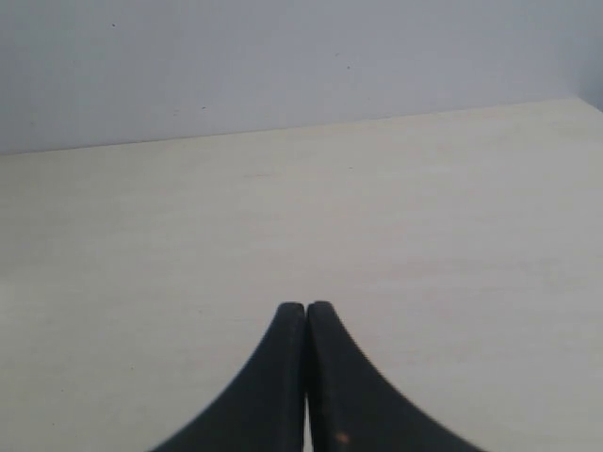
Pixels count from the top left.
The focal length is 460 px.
How much extra depth does pixel (479, 90) have over pixel (409, 395)?
=> approximately 37.4 centimeters
Find the depth of pixel (166, 21).
=> approximately 61.2 centimeters
how far behind pixel (516, 320), depth-wise, is pixel (517, 197)?
=> approximately 13.8 centimeters
Depth reading at pixel (289, 383)?
=> approximately 8.0 centimeters
